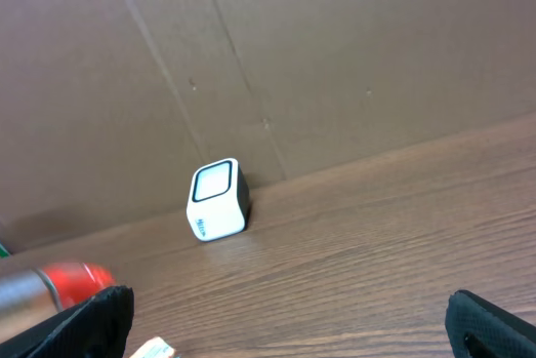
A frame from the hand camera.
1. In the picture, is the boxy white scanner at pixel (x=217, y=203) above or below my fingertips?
above
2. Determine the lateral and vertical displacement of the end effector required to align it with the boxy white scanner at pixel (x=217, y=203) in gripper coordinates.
left: 11.4 centimetres; down: 17.4 centimetres
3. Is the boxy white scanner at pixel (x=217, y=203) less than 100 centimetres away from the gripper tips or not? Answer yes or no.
yes
